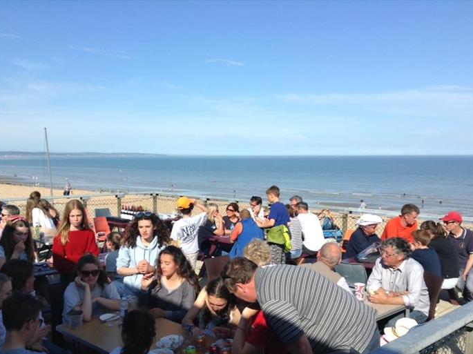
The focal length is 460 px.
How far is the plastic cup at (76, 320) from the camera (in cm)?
378.7
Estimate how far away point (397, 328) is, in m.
3.691
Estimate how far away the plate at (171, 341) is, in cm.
335.7
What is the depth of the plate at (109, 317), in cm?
400.4
